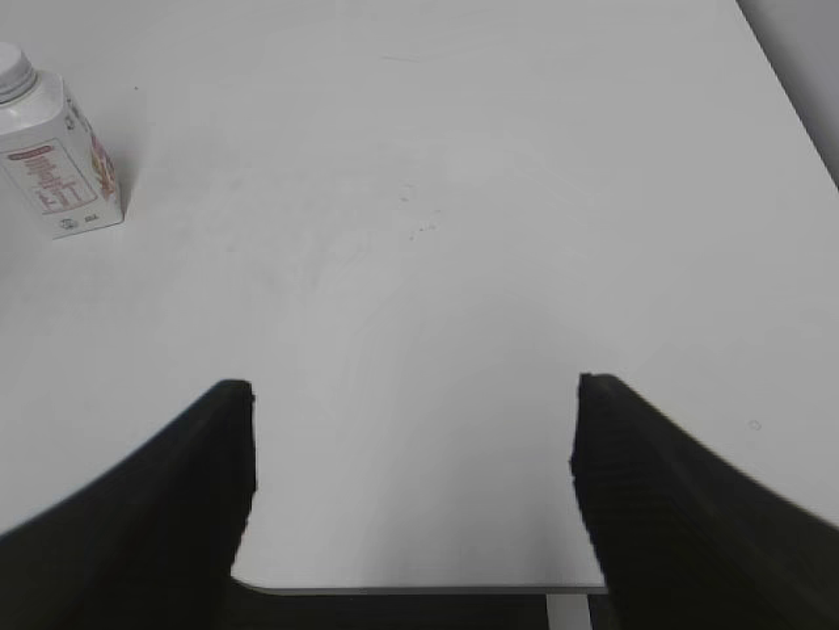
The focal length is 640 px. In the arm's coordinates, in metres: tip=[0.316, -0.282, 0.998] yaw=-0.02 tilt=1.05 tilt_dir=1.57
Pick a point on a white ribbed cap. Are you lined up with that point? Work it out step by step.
White ribbed cap: pixel (19, 75)
Going straight down, the gripper lands at: (421, 627)
Error right in the picture ≈ -0.223 m
Error up in the picture ≈ 0.270 m
Picture right, in the arm's axes = (cos(yaw), sin(yaw)) = (cos(-0.02), sin(-0.02)) = (1.000, -0.020)
Picture up, in the arm's axes = (-sin(yaw), cos(yaw)) = (0.020, 1.000)
Move = error right × picture right + error up × picture up = -0.223 × (1.000, -0.020) + 0.270 × (0.020, 1.000) = (-0.218, 0.274) m
Target = tip + move = (0.316, -0.282) + (-0.218, 0.274) = (0.098, -0.008) m
Distance to move = √((-0.218)² + 0.274²) = 0.350 m
Lined up (within 0.02 m)? 0.350 ≥ 0.02, so no
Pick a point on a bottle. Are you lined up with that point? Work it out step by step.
Bottle: pixel (57, 169)
Going straight down, the gripper lands at: (421, 627)
Error right in the picture ≈ -0.220 m
Error up in the picture ≈ 0.248 m
Picture right, in the arm's axes = (cos(yaw), sin(yaw)) = (cos(-0.02), sin(-0.02)) = (1.000, -0.020)
Picture up, in the arm's axes = (-sin(yaw), cos(yaw)) = (0.020, 1.000)
Move = error right × picture right + error up × picture up = -0.220 × (1.000, -0.020) + 0.248 × (0.020, 1.000) = (-0.215, 0.252) m
Target = tip + move = (0.316, -0.282) + (-0.215, 0.252) = (0.101, -0.030) m
Distance to move = √((-0.215)² + 0.252²) = 0.331 m
Lined up (within 0.02 m)? 0.331 ≥ 0.02, so no
